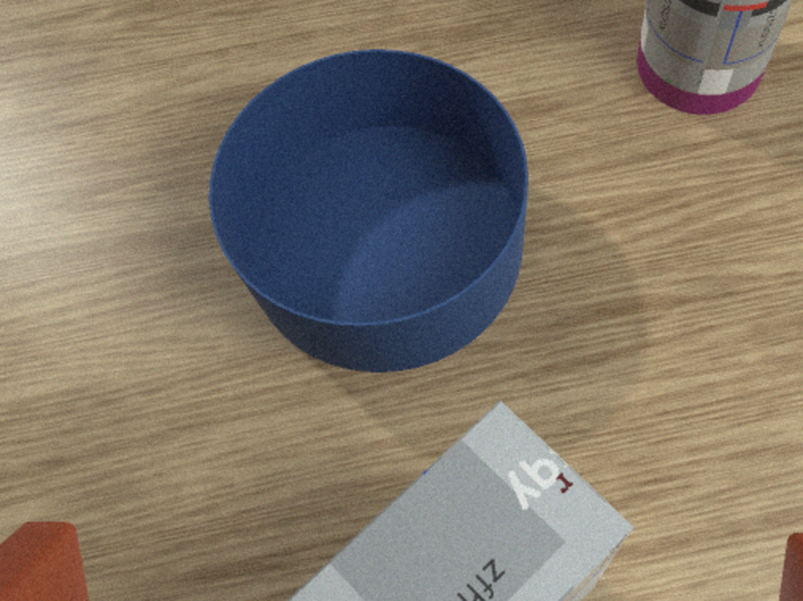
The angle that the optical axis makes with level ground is 64 degrees.
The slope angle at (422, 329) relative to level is 88 degrees.
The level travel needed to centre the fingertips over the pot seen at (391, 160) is 189 millimeters.
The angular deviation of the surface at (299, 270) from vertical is 90 degrees.
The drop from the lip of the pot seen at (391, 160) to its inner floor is 49 millimeters.
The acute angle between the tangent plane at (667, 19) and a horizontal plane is 90 degrees.
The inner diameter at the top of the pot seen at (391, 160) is 124 millimeters.
